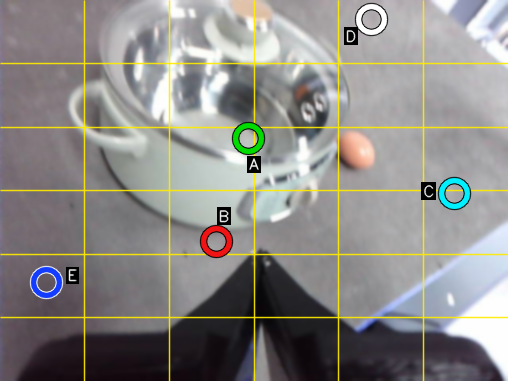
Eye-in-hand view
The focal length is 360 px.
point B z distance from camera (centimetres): 38.9
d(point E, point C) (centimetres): 54.0
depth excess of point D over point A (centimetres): 31.7
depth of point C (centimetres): 54.9
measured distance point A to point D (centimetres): 51.0
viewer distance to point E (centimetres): 32.0
